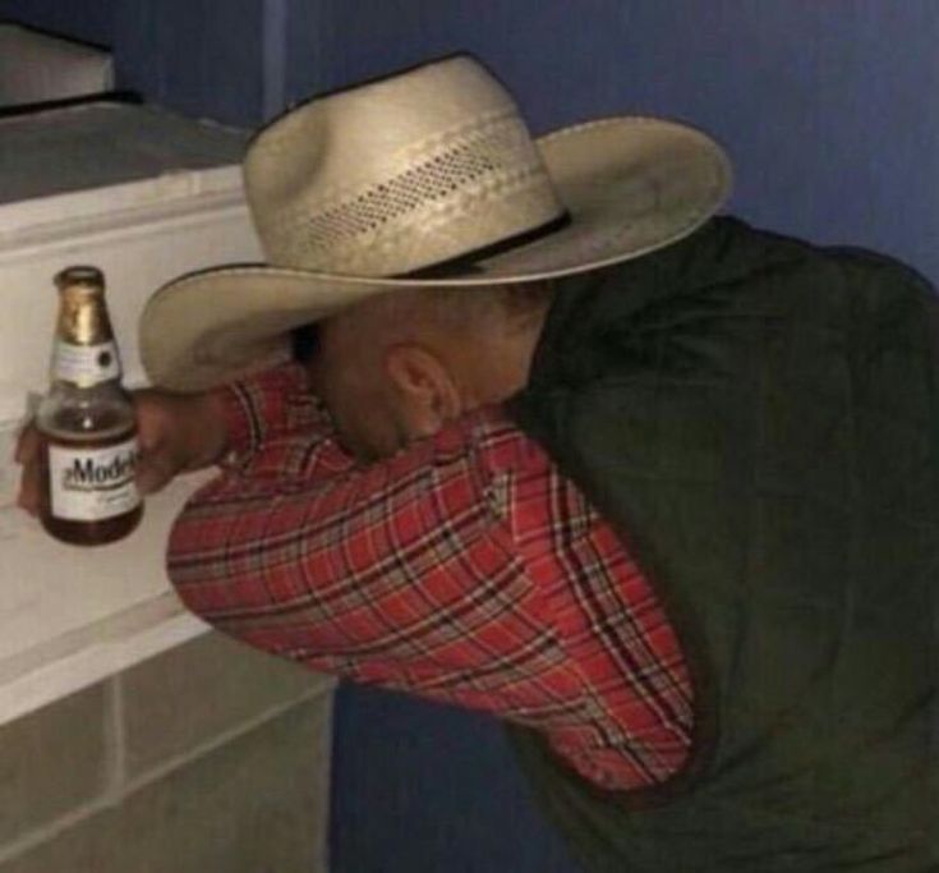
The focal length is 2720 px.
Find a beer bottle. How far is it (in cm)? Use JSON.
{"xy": [87, 423], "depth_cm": 192.1}
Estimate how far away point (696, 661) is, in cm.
167.1
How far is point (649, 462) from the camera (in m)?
1.658
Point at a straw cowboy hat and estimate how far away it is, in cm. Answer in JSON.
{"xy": [422, 208], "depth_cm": 176.5}
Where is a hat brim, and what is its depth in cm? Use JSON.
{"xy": [601, 230], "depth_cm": 182.8}
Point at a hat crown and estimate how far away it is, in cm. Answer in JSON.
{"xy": [397, 175], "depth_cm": 177.0}
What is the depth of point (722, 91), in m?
2.010
